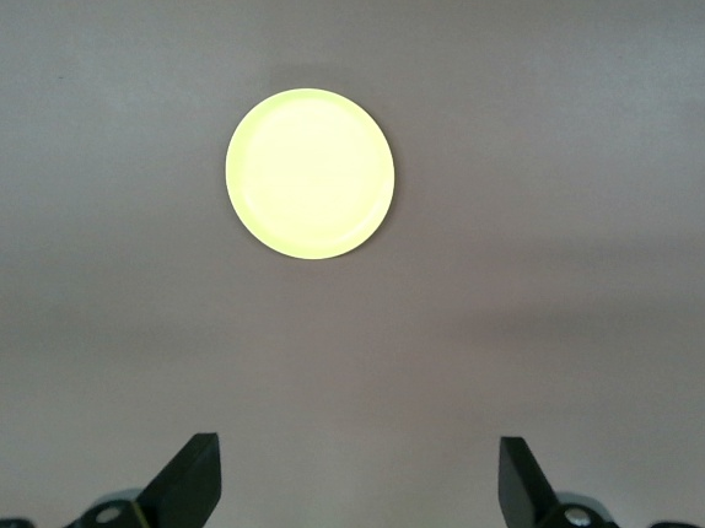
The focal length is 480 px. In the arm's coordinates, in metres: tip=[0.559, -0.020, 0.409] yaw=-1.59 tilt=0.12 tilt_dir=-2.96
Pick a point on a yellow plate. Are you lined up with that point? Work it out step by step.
Yellow plate: pixel (310, 160)
Where the gripper would land: (374, 246)
Offset right in the picture ≈ -0.070 m
Offset up in the picture ≈ 0.102 m
Picture right, in the arm's axes = (cos(yaw), sin(yaw)) = (cos(-1.59), sin(-1.59)) = (-0.019, -1.000)
Picture up, in the arm's axes = (-sin(yaw), cos(yaw)) = (1.000, -0.019)
Move = offset right × picture right + offset up × picture up = -0.070 × (-0.019, -1.000) + 0.102 × (1.000, -0.019) = (0.103, 0.068) m
New position = tip + move = (0.559, -0.020) + (0.103, 0.068) = (0.662, 0.048) m
Distance to move = √(0.103² + 0.068²) = 0.123 m
Lined up (within 0.02 m)? 0.123 ≥ 0.02, so no
